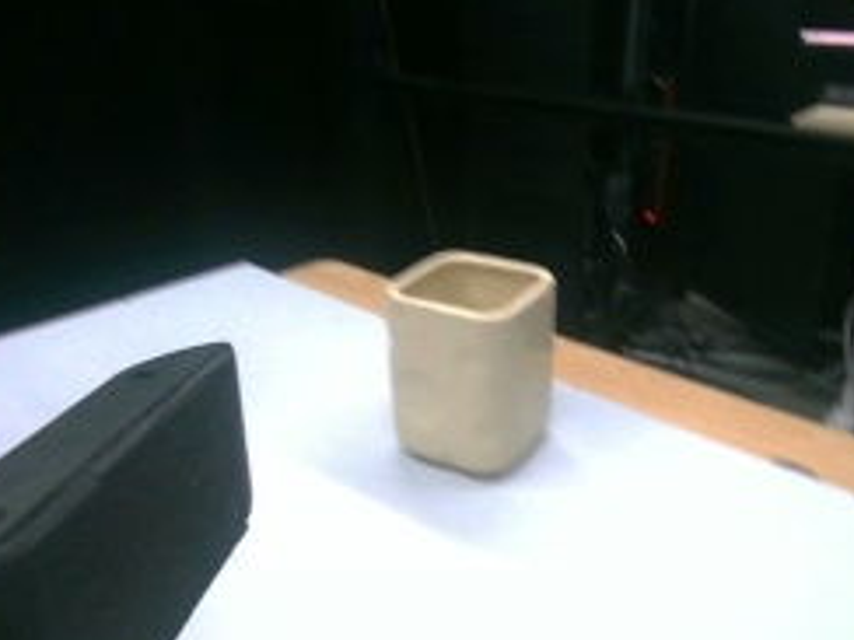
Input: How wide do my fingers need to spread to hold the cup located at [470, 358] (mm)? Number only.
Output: 94
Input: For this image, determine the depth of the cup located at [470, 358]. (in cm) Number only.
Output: 41.2
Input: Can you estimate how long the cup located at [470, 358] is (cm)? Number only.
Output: 13.6
